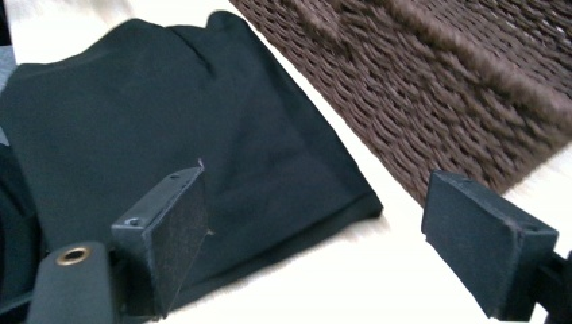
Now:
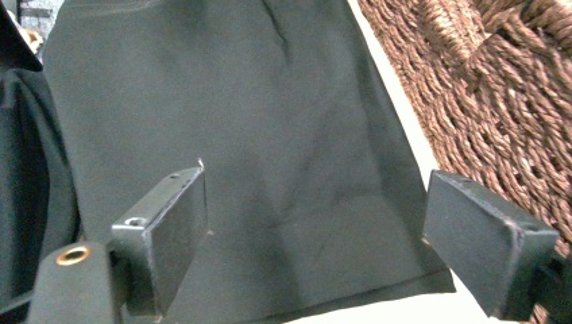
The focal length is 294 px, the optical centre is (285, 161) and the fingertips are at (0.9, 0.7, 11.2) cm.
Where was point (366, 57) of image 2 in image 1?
[274, 63]
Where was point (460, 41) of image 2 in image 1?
[329, 28]
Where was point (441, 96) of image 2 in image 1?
[334, 74]
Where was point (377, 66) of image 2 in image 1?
[285, 69]
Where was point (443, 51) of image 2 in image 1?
[324, 41]
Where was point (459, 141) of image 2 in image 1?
[356, 101]
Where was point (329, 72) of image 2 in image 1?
[246, 74]
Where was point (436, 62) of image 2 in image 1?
[323, 52]
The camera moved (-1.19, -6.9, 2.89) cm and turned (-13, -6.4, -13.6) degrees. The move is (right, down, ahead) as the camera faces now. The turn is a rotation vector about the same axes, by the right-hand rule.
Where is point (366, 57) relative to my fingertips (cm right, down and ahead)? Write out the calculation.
In image 1: (274, 63)
Lens distortion: small
With the camera's turn undone = (274, 63) rotated by (13, 6.4, 13.6) degrees = (342, -15)
Disparity in y = -15 − 57 = -72 px
Pixels from centre = -15 − 161 = -176 px
Depth = (focal length × move down − pixels from centre × move ahead) / disparity = (294 × (-6.9) − (-176) × 2.89) / (-72) = (-2028.6 − (-508.64)) / (-72) = -1519.96 / (-72) = 21.1 cm
Right of the camera = (x − centre x) × depth / focal length = (366 − 285) × 21.1 / 294 = 5.8 cm
Down from the camera = (y − centre y) × depth / focal length = (57 − 161) × 21.1 / 294 = -7.5 cm
Offset = (right, down, depth) − fingertips = (5.8, -7.5, 21.1) − (0.9, 0.7, 11.2) = (4.9, -8.2, 9.9) cm
Between the fingers? no
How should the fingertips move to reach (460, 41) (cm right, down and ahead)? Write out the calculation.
In image 1: (329, 28)
Lens distortion: small
With the camera's turn undone = (329, 28) rotated by (13, 6.4, 13.6) degrees = (417, -47)
Disparity in y = -47 − 41 = -88 px
Pixels from centre = -47 − 161 = -208 px
Depth = (focal length × move down − pixels from centre × move ahead) / disparity = (294 × (-6.9) − (-208) × 2.89) / (-88) = (-2028.6 − (-601.12)) / (-88) = -1427.48 / (-88) = 16.2 cm
Right of the camera = (x − centre x) × depth / focal length = (460 − 285) × 16.2 / 294 = 9.6 cm
Down from the camera = (y − centre y) × depth / focal length = (41 − 161) × 16.2 / 294 = -6.6 cm
Offset = (right, down, depth) − fingertips = (9.6, -6.6, 16.2) − (0.9, 0.7, 11.2) = (8.7, -7.3, 5.0) cm
Between the fingers? no
